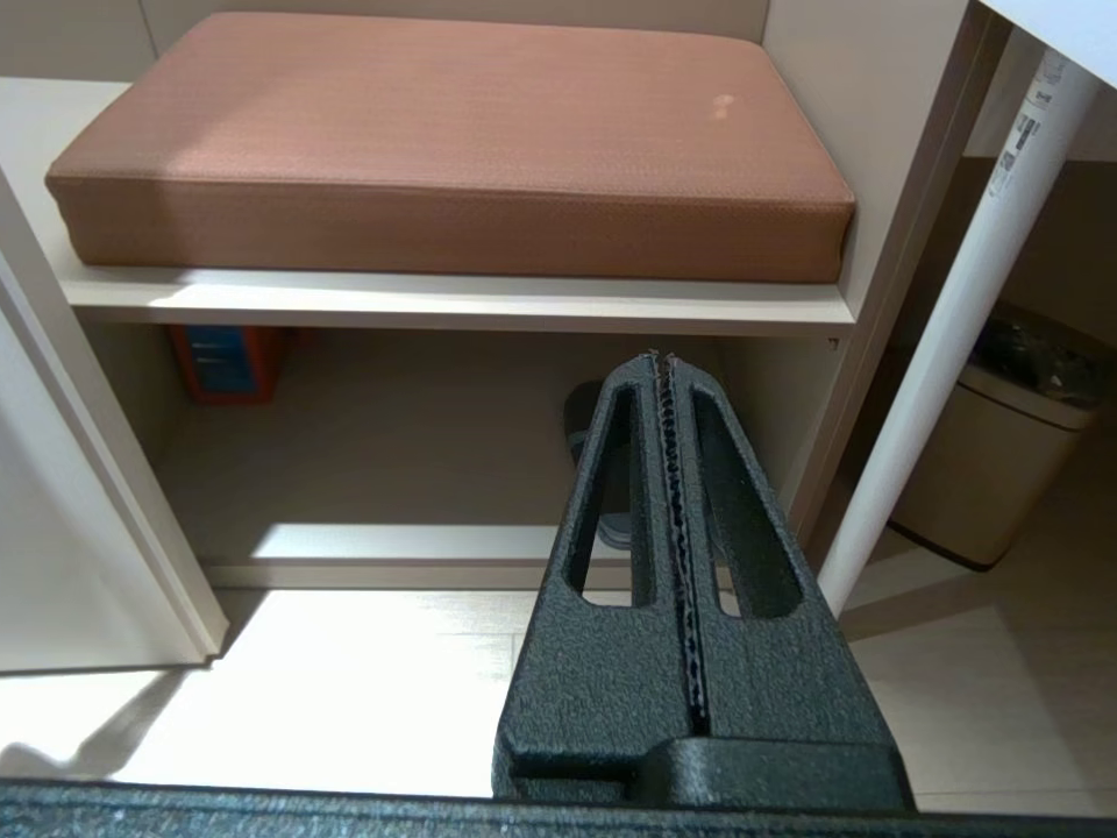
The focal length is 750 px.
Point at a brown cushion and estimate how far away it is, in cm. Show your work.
Location: (327, 141)
Edges: (80, 135), (826, 155)
Size in the image = sqrt((826 - 80)**2 + (155 - 135)**2) = 746 px
Physical size ~ 66.0 cm
Distance from the camera = focal length * physical size / size in the image = 750 * 66.0 / 746 = 66.4 cm
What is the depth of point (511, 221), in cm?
64.3
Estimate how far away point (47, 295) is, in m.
0.547
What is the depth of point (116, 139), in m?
0.634
